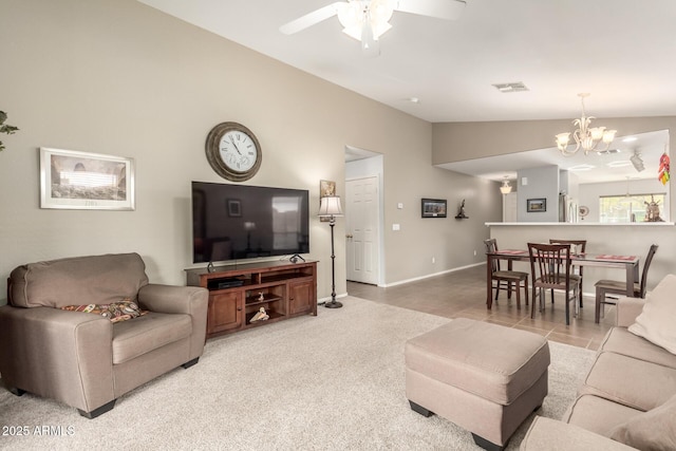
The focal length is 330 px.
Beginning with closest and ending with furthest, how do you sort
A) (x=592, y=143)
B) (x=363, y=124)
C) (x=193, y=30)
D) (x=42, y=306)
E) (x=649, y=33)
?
1. (x=42, y=306)
2. (x=649, y=33)
3. (x=193, y=30)
4. (x=592, y=143)
5. (x=363, y=124)

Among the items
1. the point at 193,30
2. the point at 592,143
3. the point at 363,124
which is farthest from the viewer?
the point at 363,124

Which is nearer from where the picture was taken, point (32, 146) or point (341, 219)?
point (32, 146)

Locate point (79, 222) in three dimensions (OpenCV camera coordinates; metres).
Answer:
(-2.22, -0.03, 2.82)

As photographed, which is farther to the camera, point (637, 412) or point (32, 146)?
point (32, 146)

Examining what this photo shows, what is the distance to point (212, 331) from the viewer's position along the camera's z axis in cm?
319

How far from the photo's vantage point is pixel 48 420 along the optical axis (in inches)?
77.3

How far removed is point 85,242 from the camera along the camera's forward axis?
2850 mm

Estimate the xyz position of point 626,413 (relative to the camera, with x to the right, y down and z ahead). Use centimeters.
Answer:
(108, 70, 122)

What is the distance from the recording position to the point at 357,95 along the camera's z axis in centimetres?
534

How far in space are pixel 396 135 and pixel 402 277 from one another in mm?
2665

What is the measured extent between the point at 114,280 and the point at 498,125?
20.6 feet

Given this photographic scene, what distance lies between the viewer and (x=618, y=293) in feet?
11.9

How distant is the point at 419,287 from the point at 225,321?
11.8ft

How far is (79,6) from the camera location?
2.83 meters

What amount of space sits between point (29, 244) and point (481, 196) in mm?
8999

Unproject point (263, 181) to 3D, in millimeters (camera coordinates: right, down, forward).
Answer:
(-946, -564, 4164)

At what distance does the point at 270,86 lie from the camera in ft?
13.9

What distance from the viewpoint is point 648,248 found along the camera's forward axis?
4.73 m

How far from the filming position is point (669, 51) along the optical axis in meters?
2.97

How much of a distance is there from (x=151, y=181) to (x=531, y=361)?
3.45 metres

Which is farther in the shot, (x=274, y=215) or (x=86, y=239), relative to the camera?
(x=274, y=215)

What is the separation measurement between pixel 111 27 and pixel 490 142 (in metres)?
5.86
